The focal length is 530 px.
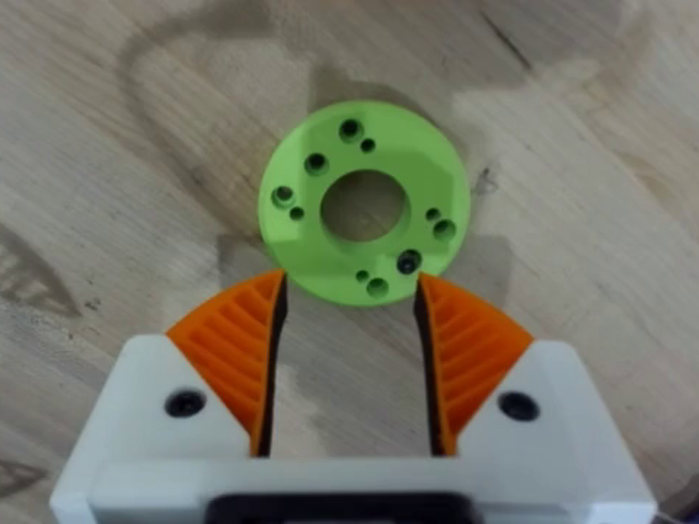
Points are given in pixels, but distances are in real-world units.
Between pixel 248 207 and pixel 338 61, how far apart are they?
73 millimetres

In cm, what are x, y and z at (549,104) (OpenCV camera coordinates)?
(8.5, -6.8, 22.8)

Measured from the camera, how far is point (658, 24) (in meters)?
0.22

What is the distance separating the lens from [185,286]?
9.83 inches

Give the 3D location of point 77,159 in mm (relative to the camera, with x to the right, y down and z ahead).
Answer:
(-115, -44, 223)

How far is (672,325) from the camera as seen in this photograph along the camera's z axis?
0.914 ft

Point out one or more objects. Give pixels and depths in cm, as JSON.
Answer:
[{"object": "vegetable", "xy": [364, 204], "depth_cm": 23.8}]

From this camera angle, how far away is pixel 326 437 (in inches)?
11.48

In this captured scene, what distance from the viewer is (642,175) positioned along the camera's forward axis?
0.24 metres

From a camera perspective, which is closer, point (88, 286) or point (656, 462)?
point (88, 286)

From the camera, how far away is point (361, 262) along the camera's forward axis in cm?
23.0

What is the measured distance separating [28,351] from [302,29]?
0.20 meters

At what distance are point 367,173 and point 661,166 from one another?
0.439 ft

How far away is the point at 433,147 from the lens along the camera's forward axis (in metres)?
0.21

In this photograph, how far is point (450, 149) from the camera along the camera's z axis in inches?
8.42

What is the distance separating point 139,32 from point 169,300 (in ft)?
0.39

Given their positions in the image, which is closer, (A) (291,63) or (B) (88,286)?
(A) (291,63)

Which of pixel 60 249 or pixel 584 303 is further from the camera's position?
pixel 584 303
